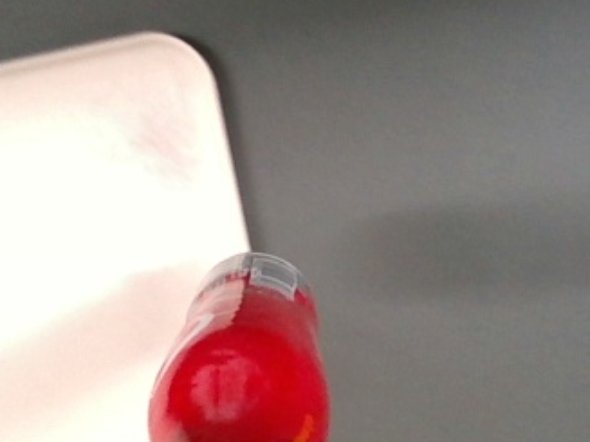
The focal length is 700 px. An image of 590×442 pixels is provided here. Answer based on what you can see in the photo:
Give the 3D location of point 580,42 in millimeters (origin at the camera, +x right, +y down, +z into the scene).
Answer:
(159, -100, 402)

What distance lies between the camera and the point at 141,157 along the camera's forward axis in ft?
1.33

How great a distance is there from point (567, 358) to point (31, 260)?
34.0 centimetres

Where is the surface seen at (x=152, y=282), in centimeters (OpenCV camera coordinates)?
(-8.8, 3.8, 42.1)

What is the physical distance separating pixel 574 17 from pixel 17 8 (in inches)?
12.26

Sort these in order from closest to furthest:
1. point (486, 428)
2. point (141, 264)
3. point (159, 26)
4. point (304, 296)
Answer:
point (304, 296) < point (159, 26) < point (141, 264) < point (486, 428)

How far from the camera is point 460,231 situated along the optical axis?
1.391ft

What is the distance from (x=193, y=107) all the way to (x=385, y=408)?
0.23 meters

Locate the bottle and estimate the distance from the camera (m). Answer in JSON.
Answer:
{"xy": [233, 410], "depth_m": 0.164}

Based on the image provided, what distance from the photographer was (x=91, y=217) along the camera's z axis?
16.18 inches

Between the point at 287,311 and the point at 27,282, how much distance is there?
25.5 cm

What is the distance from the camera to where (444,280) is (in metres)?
0.43

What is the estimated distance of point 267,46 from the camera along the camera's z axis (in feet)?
1.30

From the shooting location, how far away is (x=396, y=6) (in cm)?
39.3

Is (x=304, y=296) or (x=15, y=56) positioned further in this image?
(x=15, y=56)

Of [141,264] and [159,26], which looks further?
[141,264]

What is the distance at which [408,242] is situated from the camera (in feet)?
1.39

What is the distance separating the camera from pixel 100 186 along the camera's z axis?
407 mm
